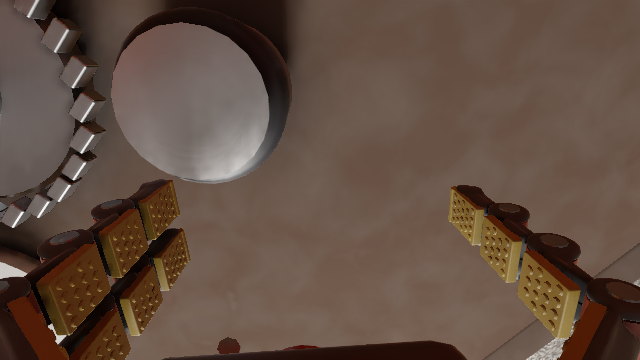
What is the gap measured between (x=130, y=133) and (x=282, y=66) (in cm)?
9.0

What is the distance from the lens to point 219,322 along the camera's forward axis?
31.7 centimetres

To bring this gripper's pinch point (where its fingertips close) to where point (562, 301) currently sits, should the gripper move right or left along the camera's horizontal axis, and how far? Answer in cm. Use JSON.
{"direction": "right", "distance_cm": 7.0}

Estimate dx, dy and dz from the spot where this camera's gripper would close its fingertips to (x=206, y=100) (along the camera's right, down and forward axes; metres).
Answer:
(-0.052, -0.054, -0.007)

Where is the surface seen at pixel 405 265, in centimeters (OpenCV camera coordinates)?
(7.7, 7.7, 30.1)

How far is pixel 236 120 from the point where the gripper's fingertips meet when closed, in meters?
0.059

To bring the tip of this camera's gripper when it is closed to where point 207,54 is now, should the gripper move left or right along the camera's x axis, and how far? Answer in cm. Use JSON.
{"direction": "left", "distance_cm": 4.9}

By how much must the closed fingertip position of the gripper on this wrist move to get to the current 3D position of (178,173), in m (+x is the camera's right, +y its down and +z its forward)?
(-0.072, -0.019, 0.008)

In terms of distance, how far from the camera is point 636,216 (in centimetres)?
29.2

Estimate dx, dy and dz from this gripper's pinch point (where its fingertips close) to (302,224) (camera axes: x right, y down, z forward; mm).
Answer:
(-13, 22, 115)

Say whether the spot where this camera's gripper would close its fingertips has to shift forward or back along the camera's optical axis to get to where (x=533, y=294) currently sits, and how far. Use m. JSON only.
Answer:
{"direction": "back", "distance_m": 0.063}

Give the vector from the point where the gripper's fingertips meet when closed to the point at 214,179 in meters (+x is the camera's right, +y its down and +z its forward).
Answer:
(-0.057, -0.016, 0.021)

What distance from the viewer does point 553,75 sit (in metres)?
0.247

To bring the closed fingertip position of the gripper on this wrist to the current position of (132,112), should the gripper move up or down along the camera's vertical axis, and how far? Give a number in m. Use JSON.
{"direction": "up", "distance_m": 0.048}

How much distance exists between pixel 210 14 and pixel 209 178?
81mm

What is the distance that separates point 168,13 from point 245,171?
0.086 meters

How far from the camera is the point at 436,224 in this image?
0.288 meters

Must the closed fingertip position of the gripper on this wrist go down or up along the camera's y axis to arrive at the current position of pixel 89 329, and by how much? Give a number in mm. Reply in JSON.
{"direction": "down", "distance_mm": 32}

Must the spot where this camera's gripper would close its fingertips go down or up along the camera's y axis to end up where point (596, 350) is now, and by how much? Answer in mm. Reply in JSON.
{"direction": "down", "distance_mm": 21}

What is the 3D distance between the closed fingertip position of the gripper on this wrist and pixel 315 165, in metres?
0.101
